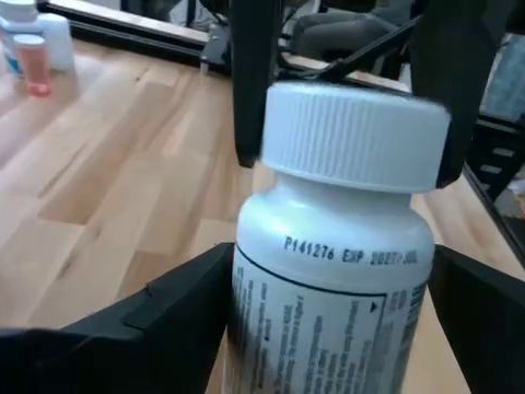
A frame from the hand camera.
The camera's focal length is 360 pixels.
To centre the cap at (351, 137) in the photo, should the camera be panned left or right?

right

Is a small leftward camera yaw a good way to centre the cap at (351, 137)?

no

